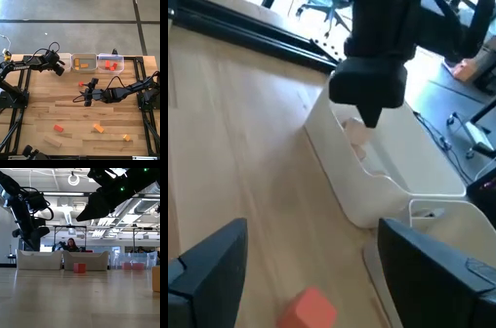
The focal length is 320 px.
the red cube located at 309,314 separation from fingertips (inches): 6
